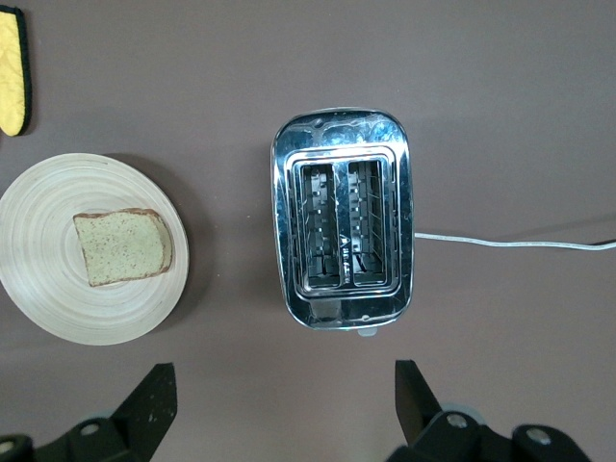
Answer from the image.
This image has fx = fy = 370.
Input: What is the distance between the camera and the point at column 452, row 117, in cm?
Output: About 56.3 cm
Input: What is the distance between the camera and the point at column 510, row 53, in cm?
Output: About 54.7 cm
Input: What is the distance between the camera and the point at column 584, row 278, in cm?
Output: About 60.0 cm
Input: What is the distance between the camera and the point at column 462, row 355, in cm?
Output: About 62.5 cm
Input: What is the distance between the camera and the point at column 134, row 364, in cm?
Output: About 64.0 cm
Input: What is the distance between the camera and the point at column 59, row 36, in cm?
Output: About 55.3 cm
